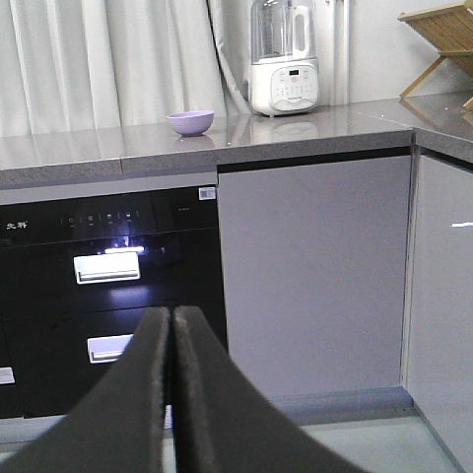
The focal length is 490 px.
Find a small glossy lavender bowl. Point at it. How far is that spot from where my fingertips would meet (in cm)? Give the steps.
Where the fingertips would meet: pixel (174, 343), depth: about 12.0 cm
Small glossy lavender bowl: pixel (190, 122), depth: about 134.2 cm
Forward = object depth - fingertip depth = 134.2 - 12.0 = 122.2 cm
Right of the fingertips: about 4.5 cm
Down from the fingertips: about -29.7 cm
Straight-line distance = sqrt(forward^2 + right^2 + down^2) = sqrt(122.2^2 + 4.5^2 + (-29.7)^2) = 125.8 cm
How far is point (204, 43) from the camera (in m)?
1.703
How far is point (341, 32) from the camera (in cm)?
167.4
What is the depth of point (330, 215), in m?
1.228
